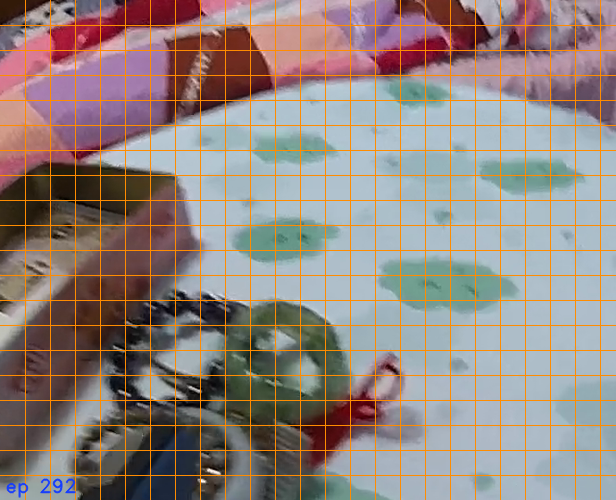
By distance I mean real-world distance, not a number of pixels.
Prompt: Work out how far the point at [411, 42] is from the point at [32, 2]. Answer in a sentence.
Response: A straight line from the point at [411, 42] to the point at [32, 2] would be 266.1 centimeters long.

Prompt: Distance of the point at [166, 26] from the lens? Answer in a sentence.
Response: The photo places the point at [166, 26] at a depth of 109.1 centimeters.

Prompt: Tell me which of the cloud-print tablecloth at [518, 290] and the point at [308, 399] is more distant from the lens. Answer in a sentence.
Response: Of the cloud-print tablecloth at [518, 290] and the point at [308, 399], the camera is farther from the cloud-print tablecloth at [518, 290].

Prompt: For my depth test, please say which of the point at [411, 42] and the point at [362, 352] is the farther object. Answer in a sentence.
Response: Given the point at [411, 42] and the point at [362, 352], the farther one from the lens is the point at [411, 42].

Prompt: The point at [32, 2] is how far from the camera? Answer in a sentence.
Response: The camera's distance to the point at [32, 2] comes out to 273.3 centimeters.

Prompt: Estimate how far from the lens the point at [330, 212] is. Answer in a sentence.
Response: The estimated depth of the point at [330, 212] from the camera is 36.3 centimeters.

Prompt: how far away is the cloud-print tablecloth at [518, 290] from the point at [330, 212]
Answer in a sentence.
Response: From the point at [330, 212] to the cloud-print tablecloth at [518, 290] it is 13.7 centimeters.

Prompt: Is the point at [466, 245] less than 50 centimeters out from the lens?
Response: yes

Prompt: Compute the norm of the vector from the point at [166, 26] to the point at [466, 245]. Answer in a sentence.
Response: From the point at [166, 26] to the point at [466, 245] it is 98.6 centimeters.

